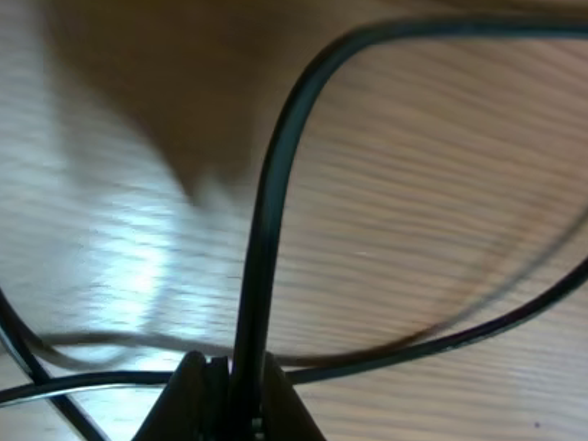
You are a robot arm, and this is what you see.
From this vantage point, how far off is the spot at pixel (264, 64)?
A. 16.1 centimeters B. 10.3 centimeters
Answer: B
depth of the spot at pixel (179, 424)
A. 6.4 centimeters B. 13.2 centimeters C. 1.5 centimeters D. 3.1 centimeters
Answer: A
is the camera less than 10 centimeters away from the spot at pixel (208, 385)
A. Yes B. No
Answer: A
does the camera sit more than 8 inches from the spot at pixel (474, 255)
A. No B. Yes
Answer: A
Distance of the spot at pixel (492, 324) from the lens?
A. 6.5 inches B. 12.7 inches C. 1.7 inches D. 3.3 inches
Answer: A
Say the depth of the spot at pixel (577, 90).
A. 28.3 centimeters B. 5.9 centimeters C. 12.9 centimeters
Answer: C
